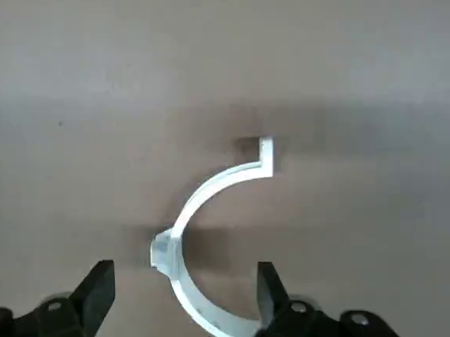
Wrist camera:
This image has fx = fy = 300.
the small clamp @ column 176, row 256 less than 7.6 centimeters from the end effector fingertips Yes.
